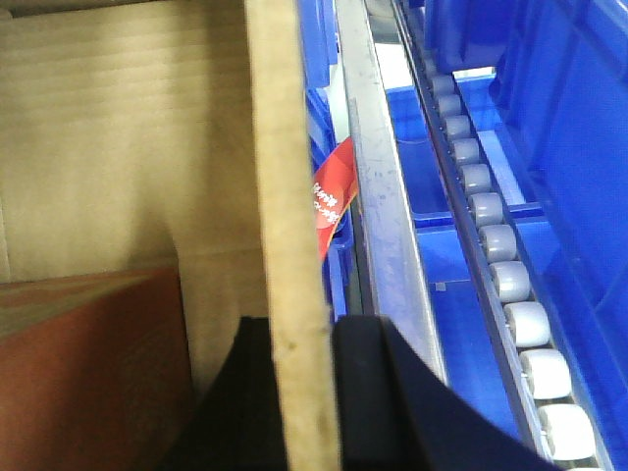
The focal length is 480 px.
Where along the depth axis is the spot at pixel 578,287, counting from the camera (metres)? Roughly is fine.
Approximately 0.36 m
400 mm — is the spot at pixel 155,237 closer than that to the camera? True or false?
True
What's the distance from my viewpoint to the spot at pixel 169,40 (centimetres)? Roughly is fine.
Approximately 25 cm
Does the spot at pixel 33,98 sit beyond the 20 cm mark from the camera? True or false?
True
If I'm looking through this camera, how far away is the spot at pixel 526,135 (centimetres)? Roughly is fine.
Approximately 45 cm
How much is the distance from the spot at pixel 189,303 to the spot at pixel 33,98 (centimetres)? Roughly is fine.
Approximately 13 cm
